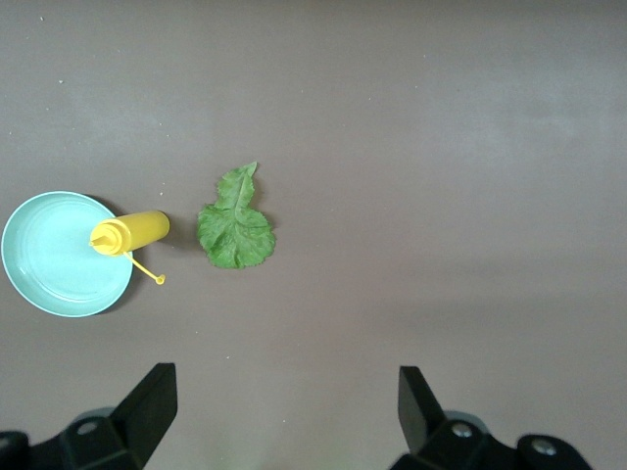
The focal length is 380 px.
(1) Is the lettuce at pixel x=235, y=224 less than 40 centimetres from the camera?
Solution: no
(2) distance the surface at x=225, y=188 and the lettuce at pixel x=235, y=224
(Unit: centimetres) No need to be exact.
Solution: 6
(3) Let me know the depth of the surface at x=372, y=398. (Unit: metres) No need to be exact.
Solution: 0.66
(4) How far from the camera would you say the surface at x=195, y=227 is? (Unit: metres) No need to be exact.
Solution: 0.60
